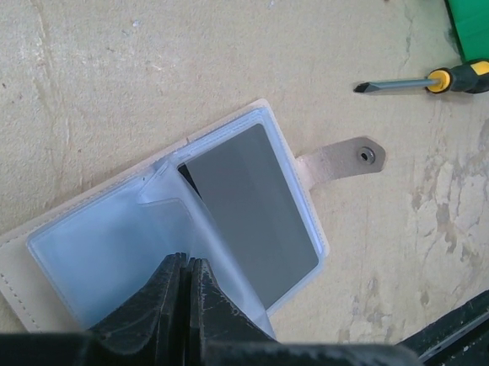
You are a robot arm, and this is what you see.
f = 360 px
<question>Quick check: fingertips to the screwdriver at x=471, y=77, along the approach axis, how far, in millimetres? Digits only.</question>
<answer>200</answer>
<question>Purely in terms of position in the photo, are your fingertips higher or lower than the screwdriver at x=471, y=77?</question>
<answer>lower</answer>
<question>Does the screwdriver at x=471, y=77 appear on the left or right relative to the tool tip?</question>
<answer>right</answer>
